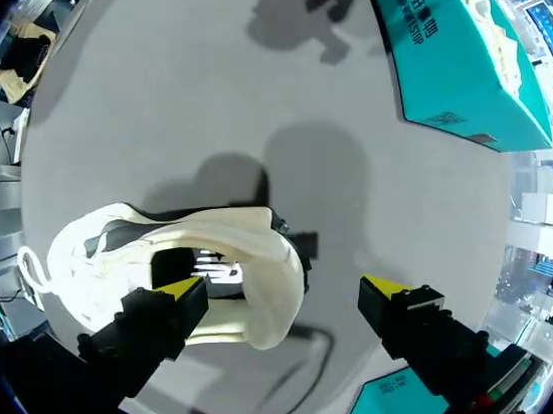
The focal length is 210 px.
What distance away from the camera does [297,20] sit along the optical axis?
7.27 inches

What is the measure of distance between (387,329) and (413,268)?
20.5 cm

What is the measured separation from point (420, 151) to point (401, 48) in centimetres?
13.5

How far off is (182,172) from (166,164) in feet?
0.066

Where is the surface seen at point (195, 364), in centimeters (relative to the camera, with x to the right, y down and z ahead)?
(-10.8, 20.8, 21.0)

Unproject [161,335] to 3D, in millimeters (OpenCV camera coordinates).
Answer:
(-43, 47, 60)

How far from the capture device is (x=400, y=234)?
0.712ft

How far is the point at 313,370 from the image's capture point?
0.225 metres

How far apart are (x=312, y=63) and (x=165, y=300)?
24.3 cm

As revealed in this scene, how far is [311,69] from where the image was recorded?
19.3 centimetres

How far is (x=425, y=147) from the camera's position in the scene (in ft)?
0.693

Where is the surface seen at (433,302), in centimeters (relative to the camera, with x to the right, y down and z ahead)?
(6.0, 3.8, 6.0)

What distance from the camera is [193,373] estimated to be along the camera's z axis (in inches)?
8.32

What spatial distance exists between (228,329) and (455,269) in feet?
1.082

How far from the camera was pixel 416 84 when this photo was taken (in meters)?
0.170

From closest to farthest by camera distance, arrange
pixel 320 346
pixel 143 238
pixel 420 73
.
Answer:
pixel 143 238, pixel 420 73, pixel 320 346

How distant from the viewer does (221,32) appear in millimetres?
179

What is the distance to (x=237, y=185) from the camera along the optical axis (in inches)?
7.78

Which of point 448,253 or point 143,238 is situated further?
point 448,253

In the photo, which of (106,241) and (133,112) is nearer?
(106,241)

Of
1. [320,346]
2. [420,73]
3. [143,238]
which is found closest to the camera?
[143,238]

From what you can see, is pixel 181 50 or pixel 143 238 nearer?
pixel 143 238

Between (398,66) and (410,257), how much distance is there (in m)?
0.241
